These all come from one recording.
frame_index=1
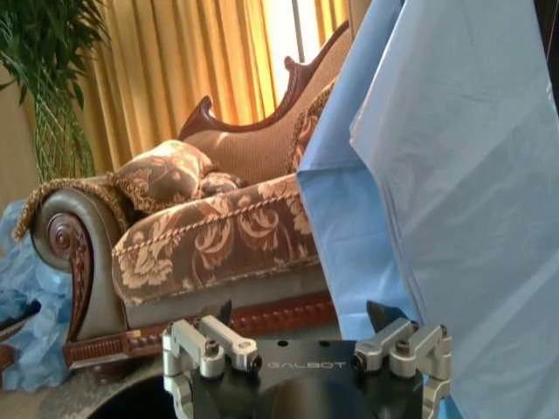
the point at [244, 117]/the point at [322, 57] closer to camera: The point at [322, 57].
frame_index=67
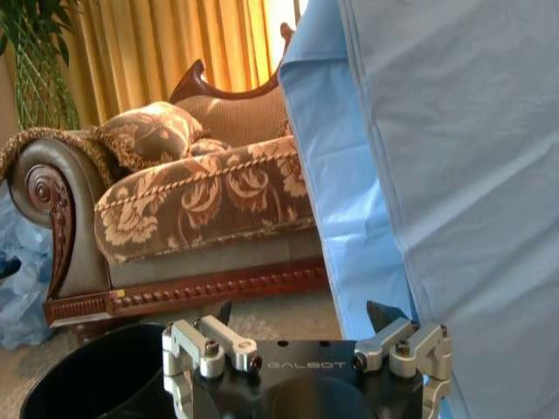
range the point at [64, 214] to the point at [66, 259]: 0.13 m.
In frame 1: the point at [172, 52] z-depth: 2.47 m.
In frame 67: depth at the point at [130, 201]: 0.93 m.
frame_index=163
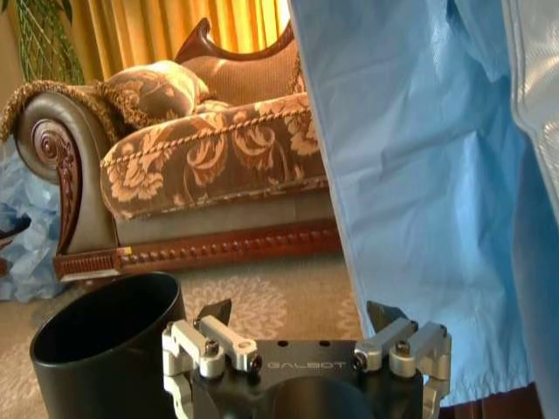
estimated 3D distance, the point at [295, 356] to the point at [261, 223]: 0.86 m.
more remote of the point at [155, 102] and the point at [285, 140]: The point at [155, 102].
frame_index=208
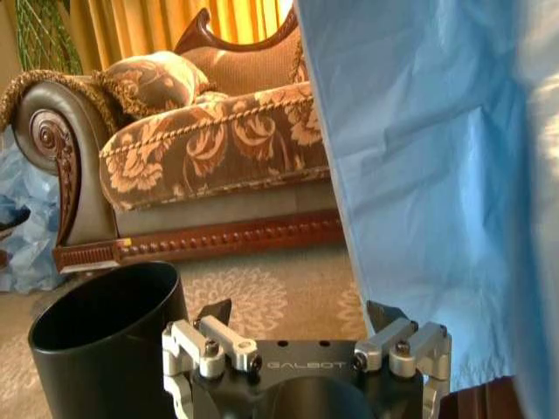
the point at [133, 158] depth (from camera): 0.91 m.
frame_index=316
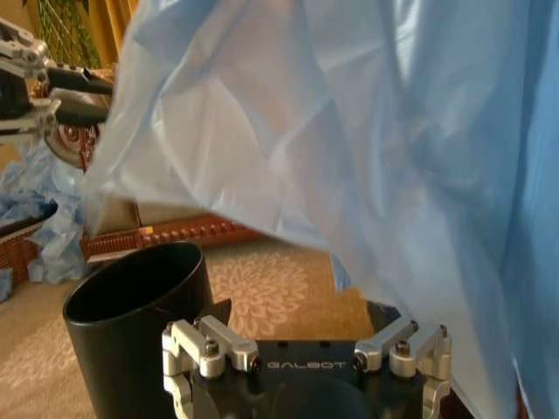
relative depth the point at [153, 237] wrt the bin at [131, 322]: 0.69 m.
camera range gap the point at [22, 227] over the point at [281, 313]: 0.54 m.
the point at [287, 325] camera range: 0.75 m.
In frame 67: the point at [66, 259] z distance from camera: 1.03 m.
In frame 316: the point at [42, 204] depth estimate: 1.38 m.
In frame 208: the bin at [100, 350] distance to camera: 0.37 m.
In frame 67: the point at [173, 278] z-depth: 1.03 m.
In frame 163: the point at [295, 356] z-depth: 0.15 m.
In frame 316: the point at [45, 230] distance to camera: 1.27 m.
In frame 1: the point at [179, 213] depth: 0.99 m.
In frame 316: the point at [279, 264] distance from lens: 1.00 m.
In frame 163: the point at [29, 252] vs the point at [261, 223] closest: The point at [261, 223].
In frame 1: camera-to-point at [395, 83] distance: 0.20 m.
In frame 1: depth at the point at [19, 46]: 1.70 m.
